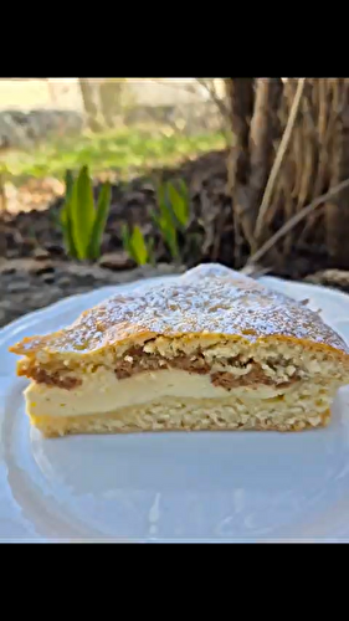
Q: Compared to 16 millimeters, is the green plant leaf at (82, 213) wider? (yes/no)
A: yes
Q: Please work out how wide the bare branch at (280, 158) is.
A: 8 millimeters
